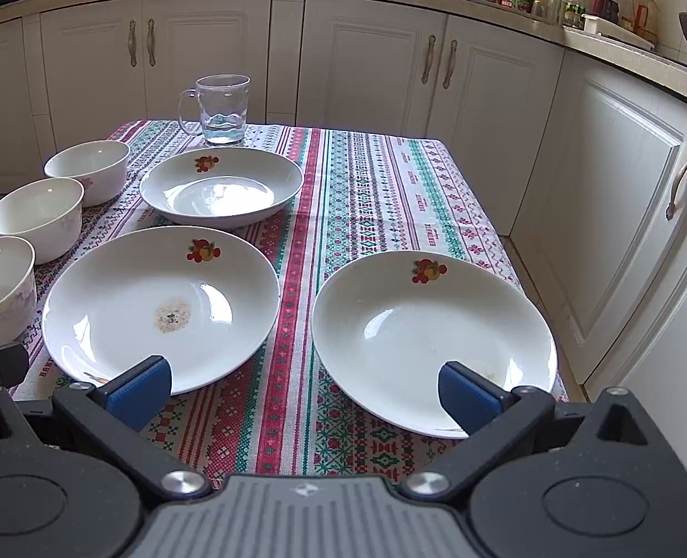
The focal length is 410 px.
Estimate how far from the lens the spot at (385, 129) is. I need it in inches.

about 44.9 inches

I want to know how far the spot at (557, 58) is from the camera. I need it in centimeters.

about 97.0 centimeters

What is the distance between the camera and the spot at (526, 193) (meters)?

about 1.250 meters

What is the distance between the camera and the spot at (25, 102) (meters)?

about 0.994 meters

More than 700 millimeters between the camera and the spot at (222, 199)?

no

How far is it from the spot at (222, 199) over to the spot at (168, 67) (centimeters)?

about 83.0 centimeters

